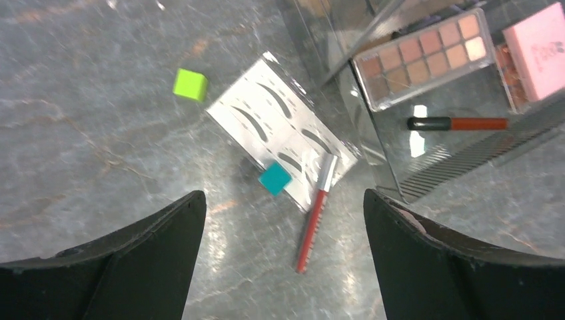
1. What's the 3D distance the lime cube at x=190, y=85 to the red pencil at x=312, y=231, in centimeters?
19.1 cm or so.
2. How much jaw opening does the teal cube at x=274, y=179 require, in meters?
It's about 0.026 m across.
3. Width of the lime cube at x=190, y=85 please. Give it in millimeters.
About 31 mm, judging by the image.
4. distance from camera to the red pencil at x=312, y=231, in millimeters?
The depth is 304 mm.
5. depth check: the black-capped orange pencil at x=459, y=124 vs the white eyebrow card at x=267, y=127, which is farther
It's the white eyebrow card.
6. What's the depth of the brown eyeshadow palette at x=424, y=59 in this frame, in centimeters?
26.1 cm, roughly.
